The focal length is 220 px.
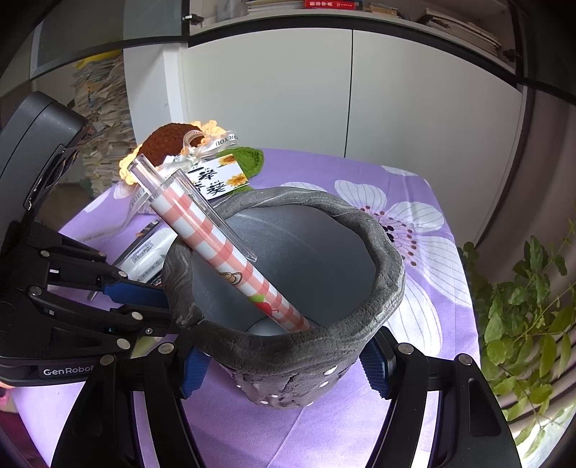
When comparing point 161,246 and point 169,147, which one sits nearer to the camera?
point 161,246

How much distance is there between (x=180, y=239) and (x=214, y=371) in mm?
98

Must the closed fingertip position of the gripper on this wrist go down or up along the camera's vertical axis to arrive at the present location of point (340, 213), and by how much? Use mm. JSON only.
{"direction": "up", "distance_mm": 49}

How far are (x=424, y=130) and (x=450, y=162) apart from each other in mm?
121

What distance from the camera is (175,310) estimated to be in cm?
5.6

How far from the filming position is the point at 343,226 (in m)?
0.079

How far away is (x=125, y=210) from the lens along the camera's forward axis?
26.5cm

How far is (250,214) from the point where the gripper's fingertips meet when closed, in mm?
68

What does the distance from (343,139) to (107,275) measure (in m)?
0.594

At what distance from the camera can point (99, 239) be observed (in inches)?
8.48

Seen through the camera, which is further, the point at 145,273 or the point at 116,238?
the point at 116,238

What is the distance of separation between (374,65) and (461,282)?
1.704 feet

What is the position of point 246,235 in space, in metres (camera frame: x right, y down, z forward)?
(-0.016, -0.004, 0.091)

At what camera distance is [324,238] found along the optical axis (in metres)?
0.085

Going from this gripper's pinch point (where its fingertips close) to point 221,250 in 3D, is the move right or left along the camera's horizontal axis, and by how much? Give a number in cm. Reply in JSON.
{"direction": "left", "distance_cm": 2.0}

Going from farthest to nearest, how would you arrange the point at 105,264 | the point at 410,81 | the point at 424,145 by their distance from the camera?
the point at 424,145, the point at 410,81, the point at 105,264

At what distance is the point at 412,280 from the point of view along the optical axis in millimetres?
173

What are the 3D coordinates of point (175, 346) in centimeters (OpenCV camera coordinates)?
(-4.4, 4.0, 7.5)

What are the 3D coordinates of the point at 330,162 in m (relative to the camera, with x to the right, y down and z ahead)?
(0.076, -0.144, 0.359)

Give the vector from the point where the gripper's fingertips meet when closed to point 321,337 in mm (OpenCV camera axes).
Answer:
(7, -16, -83)

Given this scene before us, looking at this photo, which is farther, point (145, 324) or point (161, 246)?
point (161, 246)

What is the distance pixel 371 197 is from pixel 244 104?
1.626 feet

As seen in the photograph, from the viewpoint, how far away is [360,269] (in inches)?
2.95

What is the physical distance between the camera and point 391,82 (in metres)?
0.388

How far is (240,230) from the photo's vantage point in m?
0.088

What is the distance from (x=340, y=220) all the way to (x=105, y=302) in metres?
0.208

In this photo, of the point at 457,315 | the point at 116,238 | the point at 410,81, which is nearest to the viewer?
the point at 457,315
